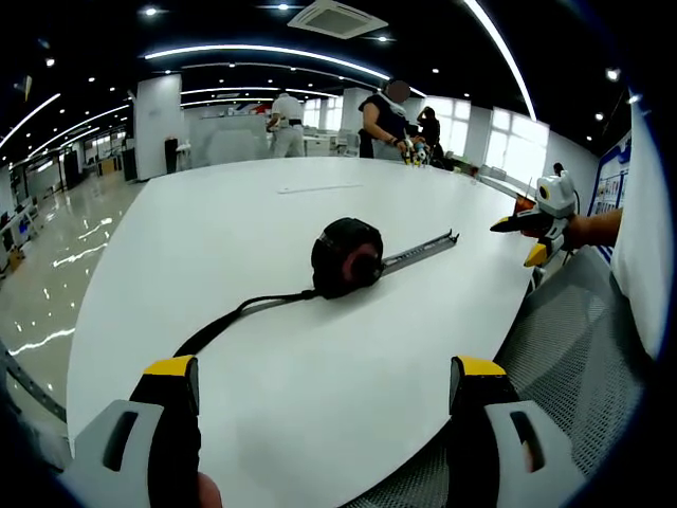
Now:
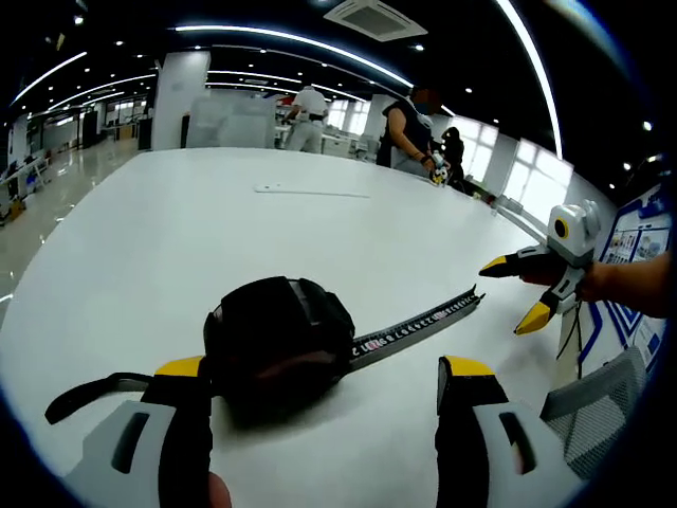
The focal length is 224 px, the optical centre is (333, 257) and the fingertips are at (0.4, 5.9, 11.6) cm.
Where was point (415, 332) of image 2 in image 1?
[414, 256]
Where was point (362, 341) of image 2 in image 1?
[384, 260]
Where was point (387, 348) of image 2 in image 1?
[400, 263]
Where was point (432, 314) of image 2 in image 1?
[423, 247]
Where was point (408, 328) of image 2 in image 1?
[410, 254]
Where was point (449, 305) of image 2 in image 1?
[433, 241]
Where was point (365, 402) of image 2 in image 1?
[396, 289]
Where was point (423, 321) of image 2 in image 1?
[418, 250]
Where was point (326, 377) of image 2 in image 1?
[373, 268]
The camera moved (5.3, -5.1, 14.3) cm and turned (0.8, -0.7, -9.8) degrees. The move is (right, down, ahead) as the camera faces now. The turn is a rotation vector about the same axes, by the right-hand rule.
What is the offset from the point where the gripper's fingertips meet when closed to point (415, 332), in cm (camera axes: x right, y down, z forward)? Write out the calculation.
Same point in image 1: (414, 256)
Lens distortion: too large to triangulate
Estimated depth ~ 20.3 cm
Right of the camera ~ 8.1 cm
Down from the camera ~ 7.5 cm
From the fingertips = (right, down, depth) - fingertips = (8.1, 7.5, 20.3) - (0.4, 5.9, 11.6) = (7.7, 1.6, 8.7) cm
Would closing now pinch that exact spot? no
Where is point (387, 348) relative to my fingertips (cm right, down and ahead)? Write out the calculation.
Same point in image 1: (400, 263)
Lens distortion: too large to triangulate
Estimated depth ~ 18.4 cm
Right of the camera ~ 4.8 cm
Down from the camera ~ 8.2 cm
From the fingertips = (right, down, depth) - fingertips = (4.8, 8.2, 18.4) - (0.4, 5.9, 11.6) = (4.4, 2.3, 6.8) cm
Would closing now pinch that exact spot? no
